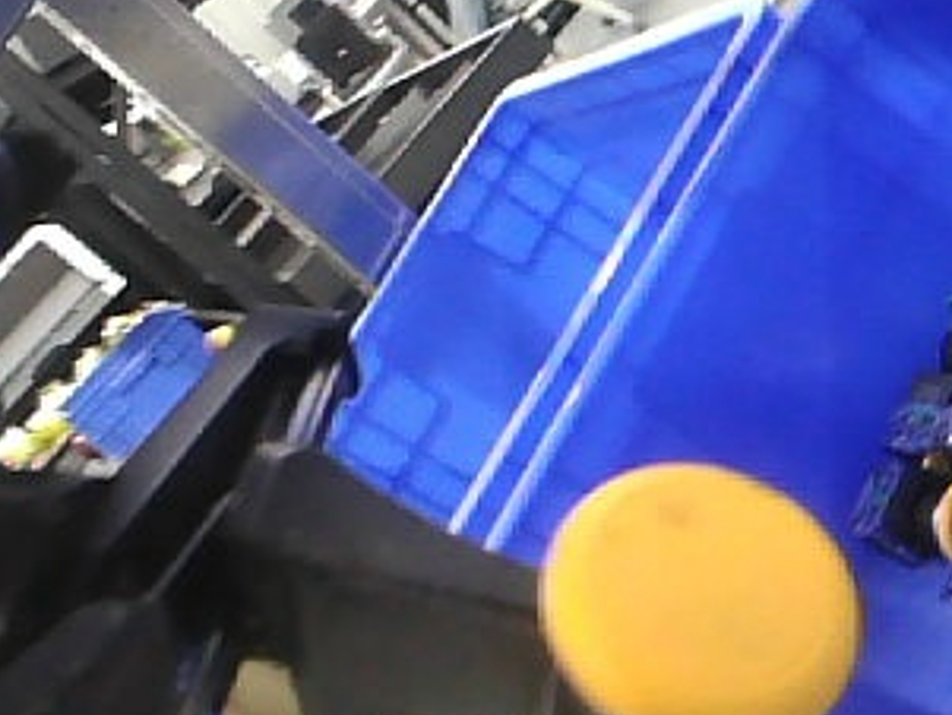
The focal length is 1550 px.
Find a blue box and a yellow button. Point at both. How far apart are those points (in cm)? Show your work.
Blue box: pixel (520, 251), depth ≈ 111.5 cm
Yellow button: pixel (703, 605), depth ≈ 18.2 cm
Offset across the image ≈ 8.6 cm
Depth offset = 111.5 − 18.2 = 93.3 cm
Total distance = √(offset across the image² + depth offset²) = √(8.6² + 93.3²) = 93.7 cm
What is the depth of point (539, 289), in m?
1.117
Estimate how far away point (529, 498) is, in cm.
62.7
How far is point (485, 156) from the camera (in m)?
1.112
